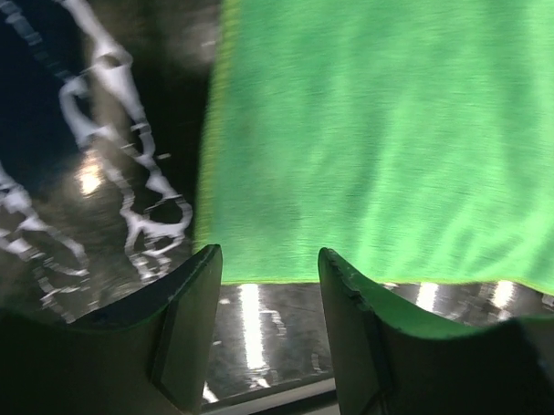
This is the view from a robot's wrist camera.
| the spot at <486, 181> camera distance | 196 mm |
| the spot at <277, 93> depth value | 142 mm |
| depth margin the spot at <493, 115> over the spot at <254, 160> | 23 mm |
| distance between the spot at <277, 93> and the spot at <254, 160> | 29 mm |
